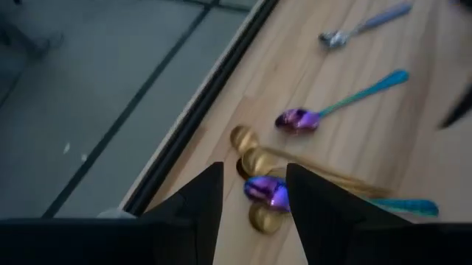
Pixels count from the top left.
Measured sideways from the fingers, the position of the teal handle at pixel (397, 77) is 8.5 inches to the right.
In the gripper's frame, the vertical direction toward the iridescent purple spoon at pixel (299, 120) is down.
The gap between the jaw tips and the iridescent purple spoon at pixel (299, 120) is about 8.5 inches.
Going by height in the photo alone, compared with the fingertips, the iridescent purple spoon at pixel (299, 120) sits higher.
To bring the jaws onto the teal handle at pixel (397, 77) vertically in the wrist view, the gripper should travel 0.7 inches up.
